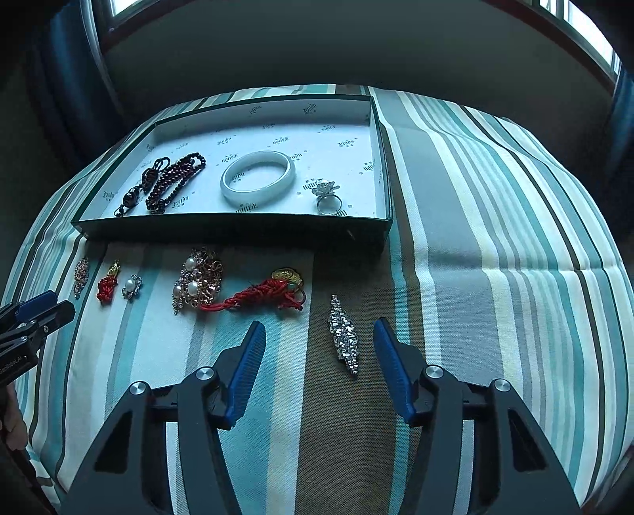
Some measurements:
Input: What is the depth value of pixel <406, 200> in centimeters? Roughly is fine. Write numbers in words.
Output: Eighteen centimetres.
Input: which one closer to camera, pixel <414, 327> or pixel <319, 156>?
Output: Pixel <414, 327>.
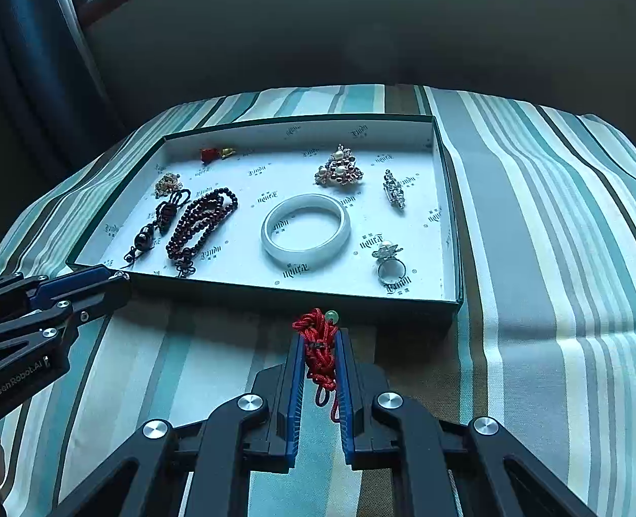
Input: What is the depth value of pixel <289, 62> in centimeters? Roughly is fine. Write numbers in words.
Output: Sixty-six centimetres.
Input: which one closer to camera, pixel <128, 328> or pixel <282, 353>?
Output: Pixel <282, 353>.
